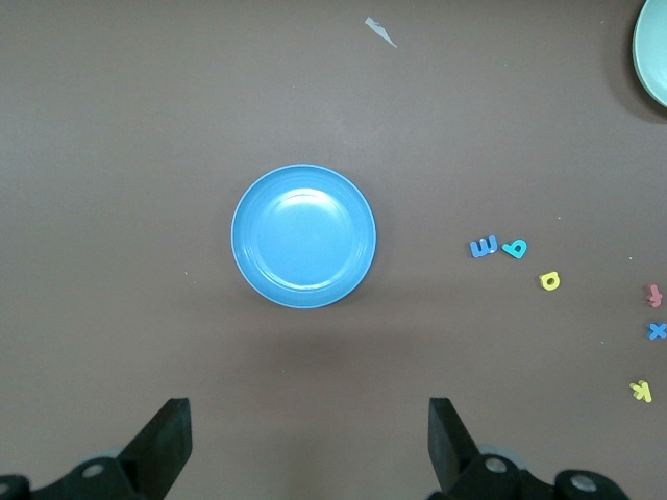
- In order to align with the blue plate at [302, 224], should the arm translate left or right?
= left
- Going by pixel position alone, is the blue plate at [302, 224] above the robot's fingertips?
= yes
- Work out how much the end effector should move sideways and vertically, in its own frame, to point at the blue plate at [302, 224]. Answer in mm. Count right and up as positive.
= [-38, 69]
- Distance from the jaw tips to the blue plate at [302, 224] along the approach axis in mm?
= 407
